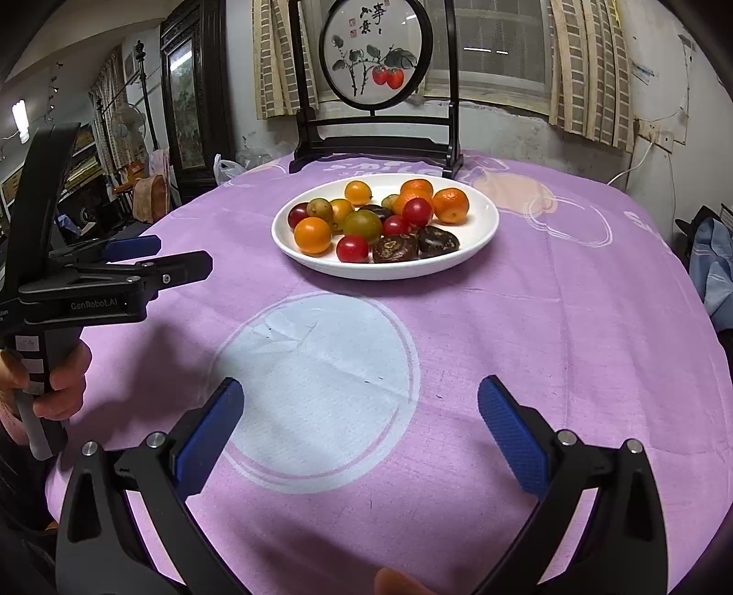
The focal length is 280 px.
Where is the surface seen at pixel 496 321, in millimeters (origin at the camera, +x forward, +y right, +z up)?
(207, 107, -18)

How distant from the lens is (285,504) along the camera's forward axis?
0.391 ft

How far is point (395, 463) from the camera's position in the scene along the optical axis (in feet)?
0.448

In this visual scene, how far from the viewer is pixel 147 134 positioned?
4.636ft

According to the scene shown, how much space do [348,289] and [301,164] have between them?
0.471m

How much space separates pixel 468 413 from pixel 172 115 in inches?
83.40

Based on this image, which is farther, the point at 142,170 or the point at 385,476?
the point at 142,170

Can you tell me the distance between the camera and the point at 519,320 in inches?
8.07

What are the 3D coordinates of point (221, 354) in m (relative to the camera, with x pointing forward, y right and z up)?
(0.204, -0.115, -0.045)

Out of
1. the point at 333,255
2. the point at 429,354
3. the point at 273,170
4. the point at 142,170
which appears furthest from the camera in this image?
the point at 142,170

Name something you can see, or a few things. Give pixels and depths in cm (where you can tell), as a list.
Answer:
- pale printed circle (316,362): 19.7 cm
- dark cabinet (188,101): 111.8 cm
- white plate (481,229)

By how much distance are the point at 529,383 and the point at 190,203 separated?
0.604m

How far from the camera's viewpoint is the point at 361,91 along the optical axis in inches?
18.52

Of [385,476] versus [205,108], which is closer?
[385,476]

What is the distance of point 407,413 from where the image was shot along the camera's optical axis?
16.1 centimetres

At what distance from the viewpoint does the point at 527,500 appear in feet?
0.338

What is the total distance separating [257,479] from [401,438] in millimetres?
88

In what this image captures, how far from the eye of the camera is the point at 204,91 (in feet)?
3.395
